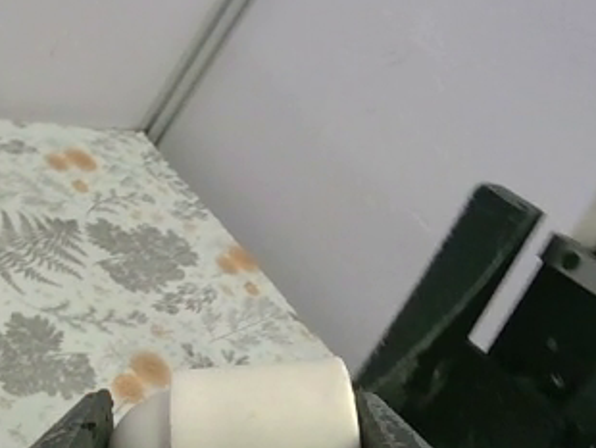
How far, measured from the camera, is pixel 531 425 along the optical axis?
0.745ft

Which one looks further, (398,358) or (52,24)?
(52,24)

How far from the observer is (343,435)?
12.0 centimetres

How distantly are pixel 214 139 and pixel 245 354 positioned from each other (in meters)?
0.35

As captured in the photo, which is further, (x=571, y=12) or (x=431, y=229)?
(x=431, y=229)

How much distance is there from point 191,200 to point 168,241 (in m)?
0.12

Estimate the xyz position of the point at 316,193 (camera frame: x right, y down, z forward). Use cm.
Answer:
(2.1, -3.5, 93.2)

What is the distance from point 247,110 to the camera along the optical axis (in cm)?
97.4

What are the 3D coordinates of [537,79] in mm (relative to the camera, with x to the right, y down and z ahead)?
(242, -144, 805)

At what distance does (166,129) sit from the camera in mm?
1036

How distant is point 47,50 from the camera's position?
80.8cm

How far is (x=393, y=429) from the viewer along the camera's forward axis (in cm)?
12.3

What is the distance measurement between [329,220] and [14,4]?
0.42 m

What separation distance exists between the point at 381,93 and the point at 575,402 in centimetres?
69.6

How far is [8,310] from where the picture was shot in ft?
1.95

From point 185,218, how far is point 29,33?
0.26 meters

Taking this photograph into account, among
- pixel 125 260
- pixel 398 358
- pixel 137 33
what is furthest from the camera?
pixel 137 33

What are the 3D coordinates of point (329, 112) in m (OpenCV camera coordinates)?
(0.036, -0.130, 0.920)

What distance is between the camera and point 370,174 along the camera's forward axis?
0.90 meters

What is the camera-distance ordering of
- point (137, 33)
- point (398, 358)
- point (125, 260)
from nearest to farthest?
point (398, 358)
point (125, 260)
point (137, 33)

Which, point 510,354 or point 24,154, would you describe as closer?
point 510,354

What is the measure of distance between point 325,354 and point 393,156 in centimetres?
23.8

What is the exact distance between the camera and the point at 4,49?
76.4cm
